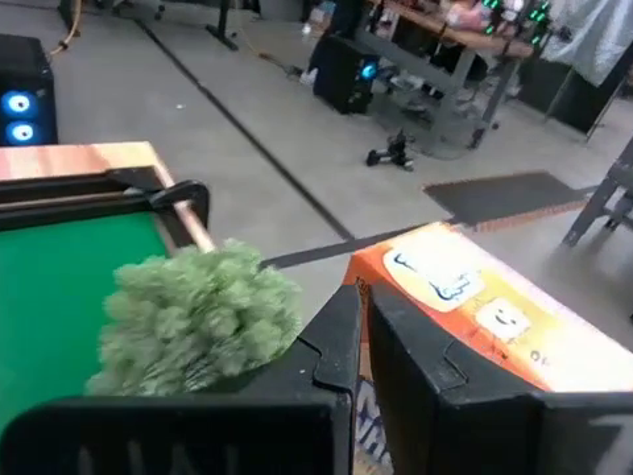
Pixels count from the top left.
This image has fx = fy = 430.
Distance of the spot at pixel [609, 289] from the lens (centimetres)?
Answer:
216.0
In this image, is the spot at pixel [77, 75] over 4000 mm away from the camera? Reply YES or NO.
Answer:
NO
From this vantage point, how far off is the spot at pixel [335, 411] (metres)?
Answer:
0.038
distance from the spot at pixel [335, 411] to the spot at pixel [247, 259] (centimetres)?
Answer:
27.9
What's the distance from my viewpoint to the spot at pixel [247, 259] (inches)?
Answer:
12.3
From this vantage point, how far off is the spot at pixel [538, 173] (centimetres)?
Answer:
331.1
